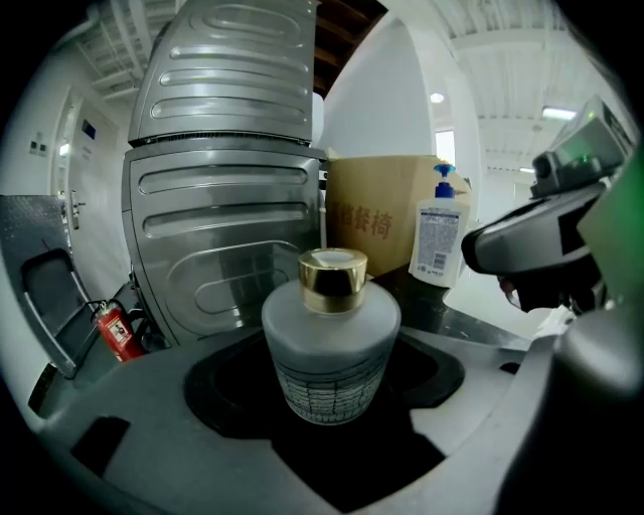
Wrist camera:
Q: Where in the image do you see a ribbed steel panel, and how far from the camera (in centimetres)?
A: 226,202, 29.7cm
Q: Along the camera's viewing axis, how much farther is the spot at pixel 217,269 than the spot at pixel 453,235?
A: 13.3cm
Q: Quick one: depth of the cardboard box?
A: 46.6cm
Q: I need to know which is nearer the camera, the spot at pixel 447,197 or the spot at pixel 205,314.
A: the spot at pixel 447,197
